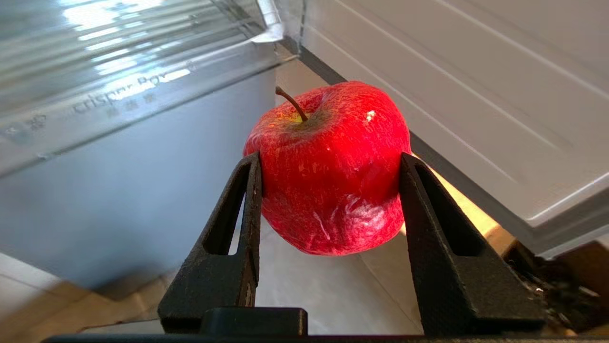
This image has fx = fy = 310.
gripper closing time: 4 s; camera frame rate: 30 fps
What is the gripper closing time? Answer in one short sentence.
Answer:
The gripper closing time is 4 s.
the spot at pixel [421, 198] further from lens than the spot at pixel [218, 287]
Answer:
yes
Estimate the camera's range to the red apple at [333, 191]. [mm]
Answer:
101
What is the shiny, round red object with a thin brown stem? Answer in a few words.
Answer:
A red apple.
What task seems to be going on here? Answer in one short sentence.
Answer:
The gripper seems to be moving an apple into or out of an open fridge.
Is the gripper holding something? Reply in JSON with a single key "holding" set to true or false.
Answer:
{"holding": true}
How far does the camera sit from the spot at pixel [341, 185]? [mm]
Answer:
100
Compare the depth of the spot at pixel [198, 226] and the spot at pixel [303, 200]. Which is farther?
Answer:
spot at pixel [198, 226]
